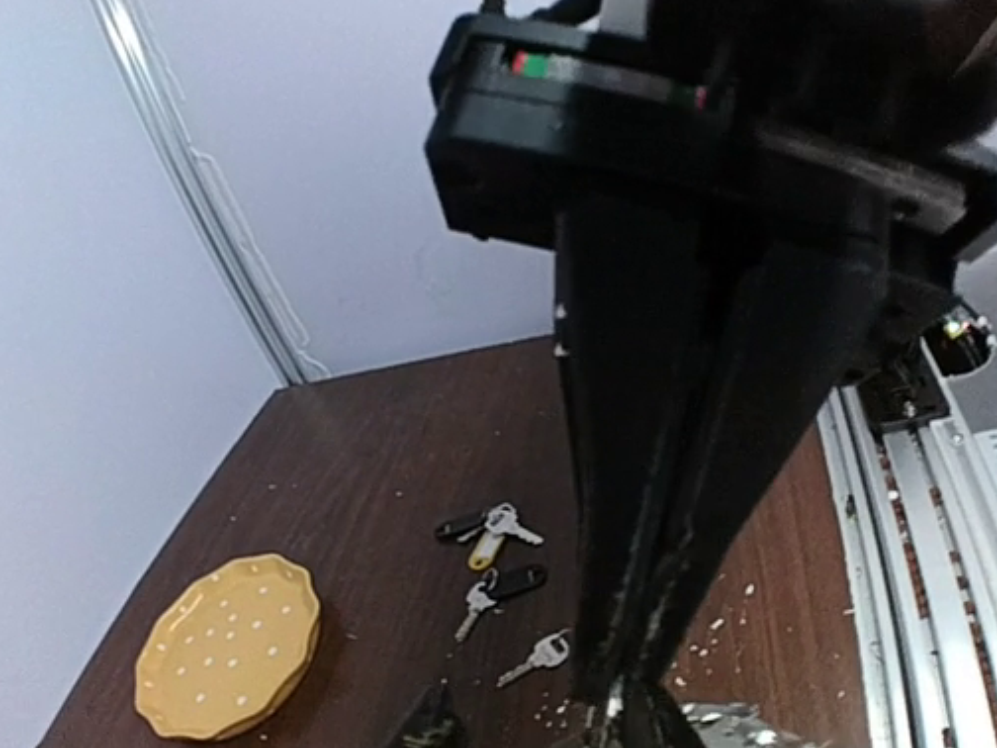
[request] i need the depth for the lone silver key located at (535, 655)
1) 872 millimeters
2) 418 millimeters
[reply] 2
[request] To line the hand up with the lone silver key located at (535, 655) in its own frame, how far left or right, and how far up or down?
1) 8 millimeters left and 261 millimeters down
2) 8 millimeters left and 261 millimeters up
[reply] 1
